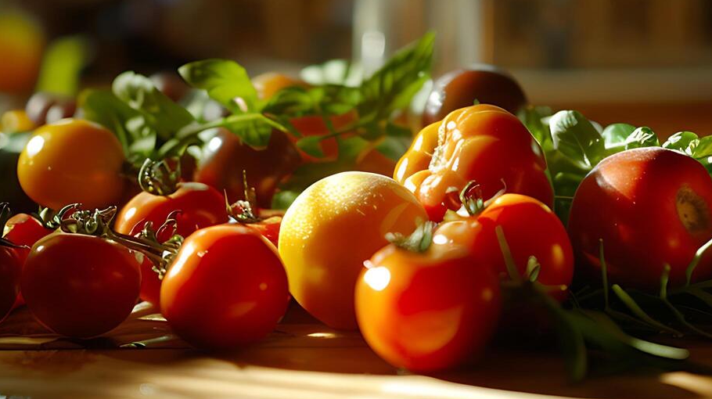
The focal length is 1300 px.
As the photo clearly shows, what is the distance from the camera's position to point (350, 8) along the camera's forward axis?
2.55 meters

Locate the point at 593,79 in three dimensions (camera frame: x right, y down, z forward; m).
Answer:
(0.44, -0.22, 2.39)

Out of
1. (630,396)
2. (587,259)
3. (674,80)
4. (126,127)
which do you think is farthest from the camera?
(674,80)

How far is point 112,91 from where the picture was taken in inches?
37.3

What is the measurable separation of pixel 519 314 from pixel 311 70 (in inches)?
19.7

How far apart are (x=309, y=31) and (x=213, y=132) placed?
5.88 feet

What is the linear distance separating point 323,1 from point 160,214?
1.86m

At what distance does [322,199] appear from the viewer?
2.32ft

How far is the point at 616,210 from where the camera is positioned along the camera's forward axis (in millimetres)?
700

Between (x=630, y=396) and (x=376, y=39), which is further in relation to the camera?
(x=376, y=39)

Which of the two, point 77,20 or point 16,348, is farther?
point 77,20

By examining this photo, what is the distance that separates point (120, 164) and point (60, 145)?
43mm

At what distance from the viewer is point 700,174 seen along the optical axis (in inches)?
27.8

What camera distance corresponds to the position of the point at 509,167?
0.72 metres

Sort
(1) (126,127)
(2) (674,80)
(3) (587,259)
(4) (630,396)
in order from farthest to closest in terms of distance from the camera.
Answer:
(2) (674,80) > (1) (126,127) > (3) (587,259) > (4) (630,396)

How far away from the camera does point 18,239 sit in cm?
79

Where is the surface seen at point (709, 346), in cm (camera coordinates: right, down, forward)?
(19, 8, 68)

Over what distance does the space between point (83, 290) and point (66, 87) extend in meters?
0.78

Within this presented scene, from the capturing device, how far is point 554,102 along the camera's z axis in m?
1.98

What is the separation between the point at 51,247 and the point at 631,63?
2112mm

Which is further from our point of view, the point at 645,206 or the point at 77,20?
the point at 77,20

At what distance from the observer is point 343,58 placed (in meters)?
2.56

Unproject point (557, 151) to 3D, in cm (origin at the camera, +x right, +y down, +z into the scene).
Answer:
(13, -3, 82)
